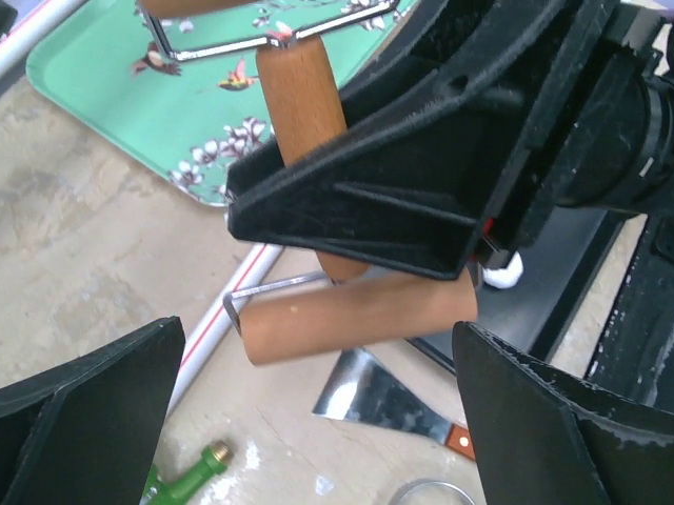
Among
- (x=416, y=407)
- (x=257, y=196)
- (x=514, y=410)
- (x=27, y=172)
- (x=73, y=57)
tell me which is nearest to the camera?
(x=514, y=410)

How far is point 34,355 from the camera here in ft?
1.397

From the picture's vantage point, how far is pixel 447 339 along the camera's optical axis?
18.13 inches

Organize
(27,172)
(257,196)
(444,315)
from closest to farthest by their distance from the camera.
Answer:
1. (257,196)
2. (444,315)
3. (27,172)

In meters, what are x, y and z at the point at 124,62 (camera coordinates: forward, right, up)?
(0.528, -0.248, 0.222)

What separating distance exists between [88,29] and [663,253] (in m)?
0.715

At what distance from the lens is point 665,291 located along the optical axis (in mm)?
491

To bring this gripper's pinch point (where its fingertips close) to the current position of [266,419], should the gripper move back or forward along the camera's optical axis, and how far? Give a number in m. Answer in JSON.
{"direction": "forward", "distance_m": 0.277}

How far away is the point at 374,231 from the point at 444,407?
13.50 inches

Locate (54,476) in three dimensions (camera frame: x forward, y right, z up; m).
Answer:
(0.080, -0.051, -0.040)

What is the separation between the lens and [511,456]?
0.318 ft

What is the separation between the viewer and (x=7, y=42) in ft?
1.647

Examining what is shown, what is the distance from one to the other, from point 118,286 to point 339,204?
15.01 inches

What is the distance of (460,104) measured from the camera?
0.413ft

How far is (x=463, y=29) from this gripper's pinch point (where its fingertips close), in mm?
116

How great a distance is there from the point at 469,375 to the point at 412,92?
8.5 cm

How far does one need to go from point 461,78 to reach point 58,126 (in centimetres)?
51.6

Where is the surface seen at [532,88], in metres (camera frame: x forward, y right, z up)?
(0.127, 0.055, 0.046)

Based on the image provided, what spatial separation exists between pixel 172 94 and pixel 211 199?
14.1cm

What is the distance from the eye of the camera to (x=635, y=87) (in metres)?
0.152

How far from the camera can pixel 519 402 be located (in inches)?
3.66

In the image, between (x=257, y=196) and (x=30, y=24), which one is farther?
(x=30, y=24)

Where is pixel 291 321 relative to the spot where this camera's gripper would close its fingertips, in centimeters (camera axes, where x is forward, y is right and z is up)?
(5.1, -1.3, -0.5)

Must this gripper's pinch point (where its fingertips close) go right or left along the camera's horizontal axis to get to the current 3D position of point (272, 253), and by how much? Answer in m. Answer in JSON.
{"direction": "left", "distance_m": 0.057}

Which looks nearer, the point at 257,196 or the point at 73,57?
the point at 257,196

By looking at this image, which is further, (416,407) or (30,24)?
(30,24)

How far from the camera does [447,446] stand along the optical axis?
423 mm
